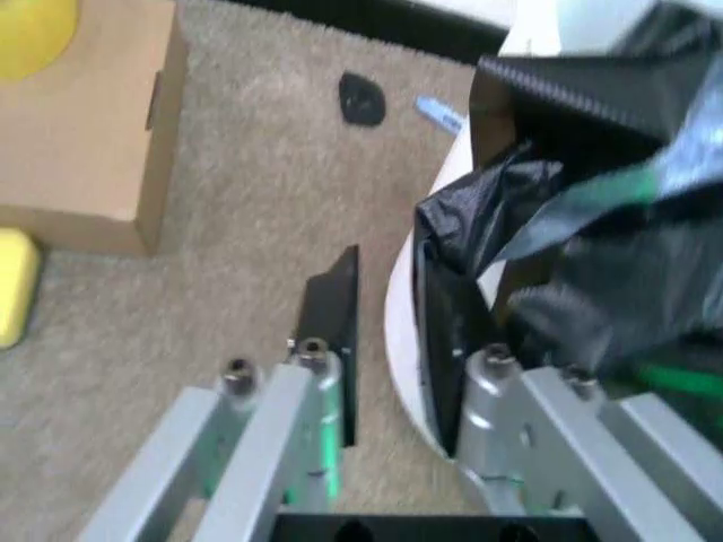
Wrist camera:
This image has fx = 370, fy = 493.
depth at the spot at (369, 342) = 37.5 cm
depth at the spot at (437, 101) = 49.8 cm
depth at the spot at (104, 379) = 30.2 cm
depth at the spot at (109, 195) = 29.0 cm
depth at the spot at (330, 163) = 42.4 cm
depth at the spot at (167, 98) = 35.2 cm
